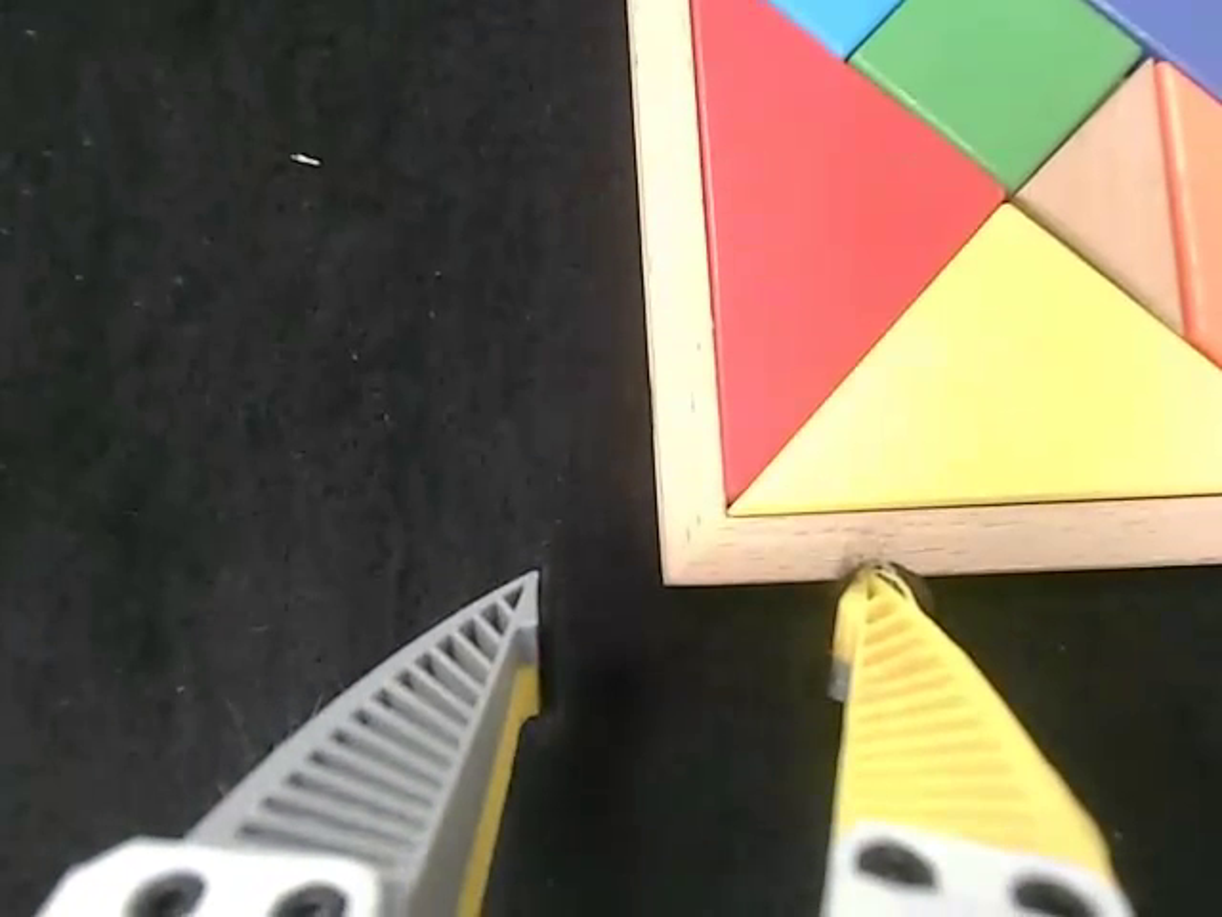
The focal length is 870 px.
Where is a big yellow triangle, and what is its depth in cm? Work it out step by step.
Position in the image: (1024, 383)
Opposite edges: (967, 245), (979, 503)
Span in the image = √((979 - 967)² + (503 - 245)²) = 258 px
Real span ≈ 4.1 cm
Distance = focal length · real span / span in the image = 870 · 4.1 / 258 = 13.8 cm
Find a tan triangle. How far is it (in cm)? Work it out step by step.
Position in the image: (1100, 195)
Opposite edges: (1027, 210), (1169, 195)
Span in the image = √((1169 - 1027)² + (210 - 195)²) = 143 px
Real span ≈ 2.3 cm
Distance = focal length · real span / span in the image = 870 · 2.3 / 143 = 14.0 cm
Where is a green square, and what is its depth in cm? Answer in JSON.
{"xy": [1003, 75], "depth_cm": 14.3}
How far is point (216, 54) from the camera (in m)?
0.15
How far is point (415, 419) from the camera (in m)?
0.14
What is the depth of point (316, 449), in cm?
14.1
